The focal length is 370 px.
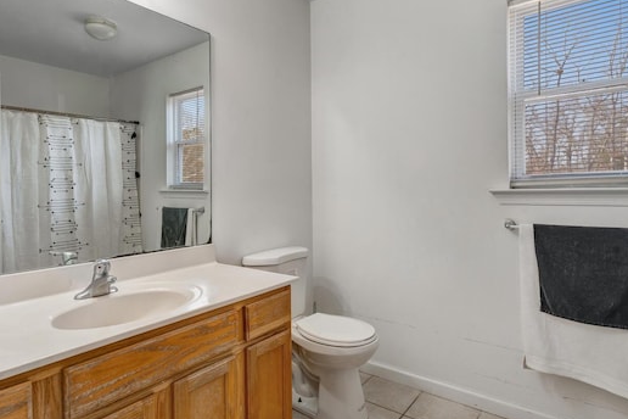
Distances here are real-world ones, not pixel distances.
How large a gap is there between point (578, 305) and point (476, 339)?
1.79 ft

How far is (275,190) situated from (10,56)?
4.83 ft

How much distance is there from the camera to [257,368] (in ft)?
4.93

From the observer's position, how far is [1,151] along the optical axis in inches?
47.9

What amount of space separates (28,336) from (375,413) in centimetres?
175

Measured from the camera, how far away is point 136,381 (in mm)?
1061

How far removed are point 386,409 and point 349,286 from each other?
0.76m

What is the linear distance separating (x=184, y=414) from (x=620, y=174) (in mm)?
2058

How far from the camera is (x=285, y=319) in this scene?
1.65m

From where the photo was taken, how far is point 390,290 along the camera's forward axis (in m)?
2.43

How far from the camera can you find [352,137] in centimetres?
251

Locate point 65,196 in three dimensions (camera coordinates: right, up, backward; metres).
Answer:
(-0.98, 0.05, -1.40)

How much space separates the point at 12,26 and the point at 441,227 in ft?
7.21

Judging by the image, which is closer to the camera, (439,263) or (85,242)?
(85,242)

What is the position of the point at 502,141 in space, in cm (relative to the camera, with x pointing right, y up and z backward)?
(98, 36, -200)

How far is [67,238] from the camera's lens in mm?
1407

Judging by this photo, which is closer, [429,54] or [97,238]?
[97,238]

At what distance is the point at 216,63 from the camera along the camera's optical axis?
6.48 feet

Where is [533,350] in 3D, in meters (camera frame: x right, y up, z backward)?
(1.06, -0.68, -1.90)

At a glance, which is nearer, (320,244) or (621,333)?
(621,333)

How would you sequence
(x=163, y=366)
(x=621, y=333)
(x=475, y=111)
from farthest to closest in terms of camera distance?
(x=475, y=111)
(x=621, y=333)
(x=163, y=366)

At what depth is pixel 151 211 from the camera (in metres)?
1.69

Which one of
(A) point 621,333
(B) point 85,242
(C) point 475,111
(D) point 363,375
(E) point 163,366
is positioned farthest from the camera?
(D) point 363,375
